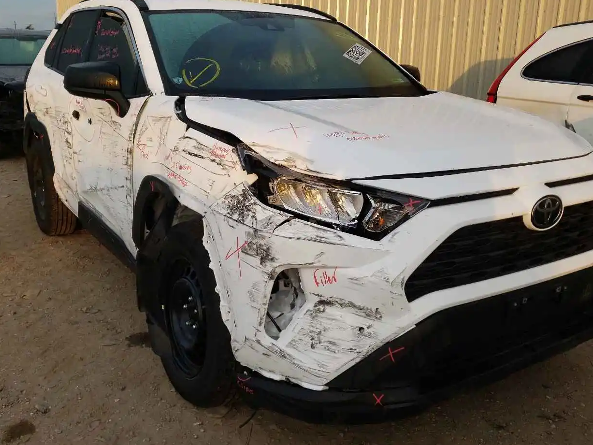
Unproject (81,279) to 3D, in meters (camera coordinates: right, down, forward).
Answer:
(-1.46, 0.39, 4.11)

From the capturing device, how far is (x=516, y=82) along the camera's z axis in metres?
5.23

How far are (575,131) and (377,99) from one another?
265 cm

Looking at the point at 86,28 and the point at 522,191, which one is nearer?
the point at 522,191

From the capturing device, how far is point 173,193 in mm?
2453

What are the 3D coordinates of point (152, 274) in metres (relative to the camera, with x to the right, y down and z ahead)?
(-0.63, 0.23, 2.65)

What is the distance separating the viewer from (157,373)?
9.62 feet

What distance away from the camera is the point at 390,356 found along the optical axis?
191cm

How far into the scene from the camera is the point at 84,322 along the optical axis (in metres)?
3.50

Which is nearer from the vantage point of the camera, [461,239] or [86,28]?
[461,239]

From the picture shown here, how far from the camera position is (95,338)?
130 inches

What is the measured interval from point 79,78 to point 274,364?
1.79 metres

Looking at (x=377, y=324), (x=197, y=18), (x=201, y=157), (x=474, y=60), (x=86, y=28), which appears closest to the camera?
(x=377, y=324)

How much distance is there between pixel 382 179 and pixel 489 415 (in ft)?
4.26

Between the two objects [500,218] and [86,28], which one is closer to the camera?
[500,218]

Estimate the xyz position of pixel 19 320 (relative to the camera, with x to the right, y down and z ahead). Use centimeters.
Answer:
(-161, 57, 352)

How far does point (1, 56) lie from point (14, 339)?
666cm

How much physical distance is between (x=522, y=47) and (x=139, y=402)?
20.3 ft

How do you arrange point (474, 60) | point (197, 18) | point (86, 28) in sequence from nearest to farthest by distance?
point (197, 18) → point (86, 28) → point (474, 60)

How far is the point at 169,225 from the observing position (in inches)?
100

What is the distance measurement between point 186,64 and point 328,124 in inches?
40.4

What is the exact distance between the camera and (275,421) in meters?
2.56

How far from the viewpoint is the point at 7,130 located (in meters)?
7.85
